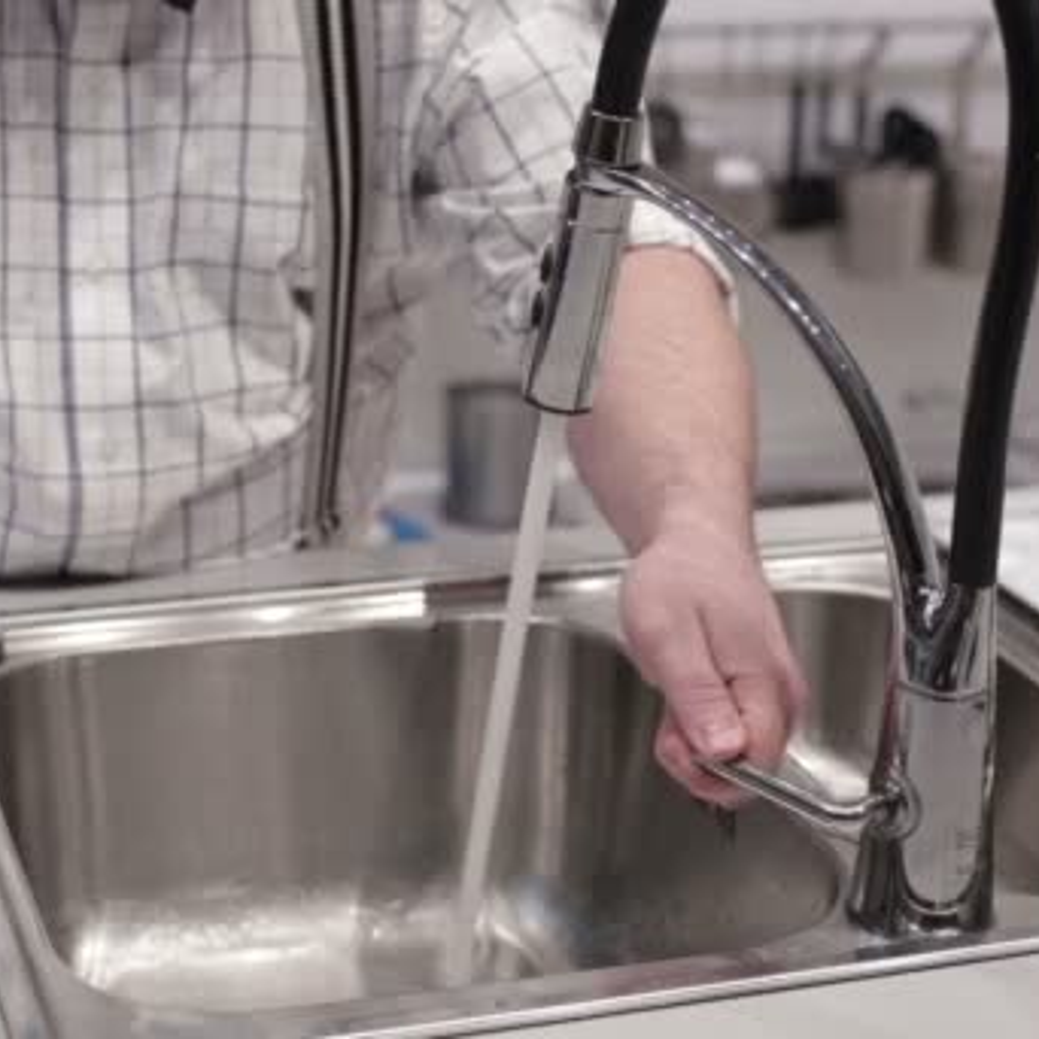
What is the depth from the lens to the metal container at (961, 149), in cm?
233.6
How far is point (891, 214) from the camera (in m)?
2.303
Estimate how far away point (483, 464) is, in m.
2.359
